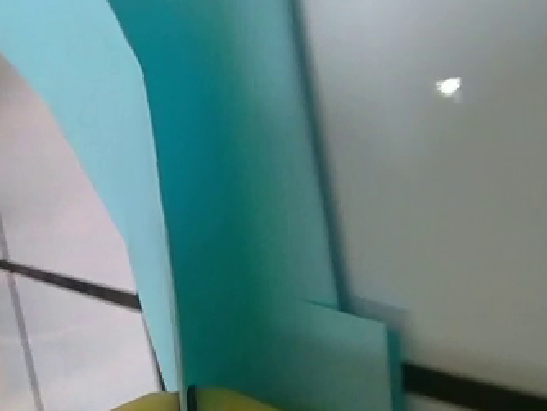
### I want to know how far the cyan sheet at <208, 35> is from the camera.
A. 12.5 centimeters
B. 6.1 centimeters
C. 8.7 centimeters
C

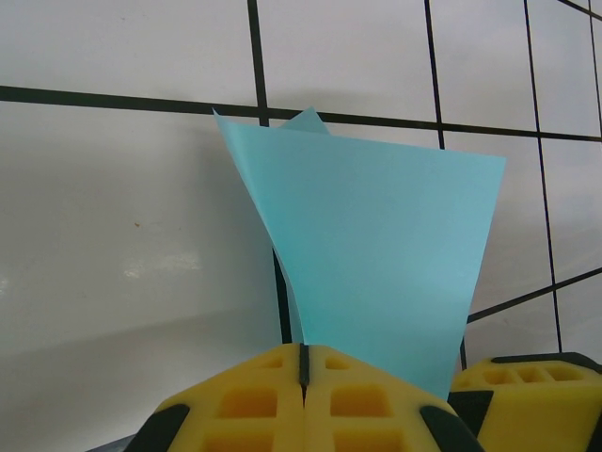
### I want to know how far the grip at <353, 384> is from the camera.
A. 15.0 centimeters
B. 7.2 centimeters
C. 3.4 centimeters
B

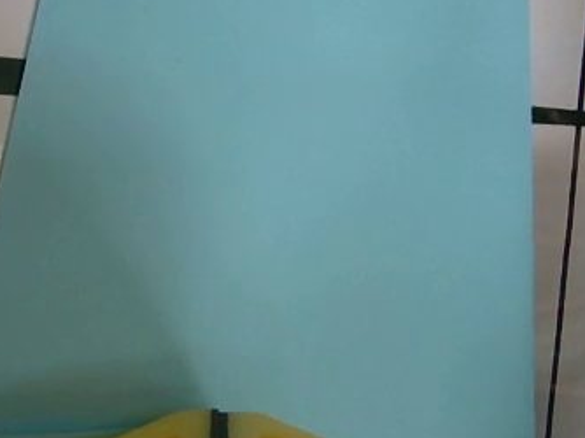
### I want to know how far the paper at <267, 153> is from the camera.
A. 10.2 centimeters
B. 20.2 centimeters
A

